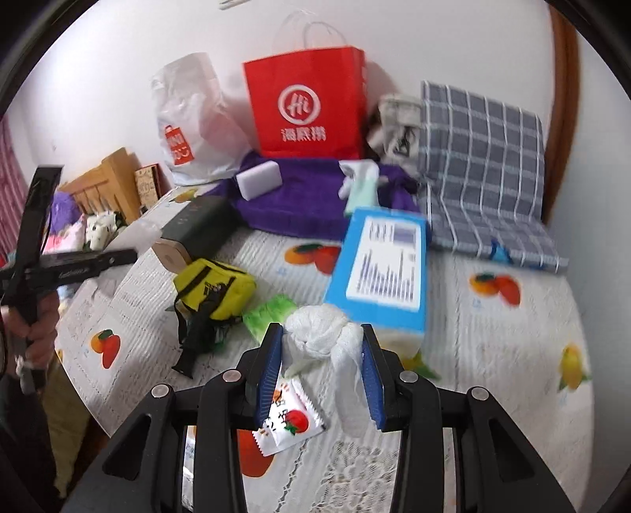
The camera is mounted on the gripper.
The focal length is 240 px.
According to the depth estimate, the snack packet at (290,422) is 0.181 meters from the camera.
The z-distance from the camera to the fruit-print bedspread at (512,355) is 0.193 meters.
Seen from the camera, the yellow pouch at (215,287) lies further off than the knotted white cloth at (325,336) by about 0.157 meters.
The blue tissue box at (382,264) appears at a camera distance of 0.224 meters.
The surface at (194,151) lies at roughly 0.437 meters from the camera.
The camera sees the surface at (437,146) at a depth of 0.326 meters.
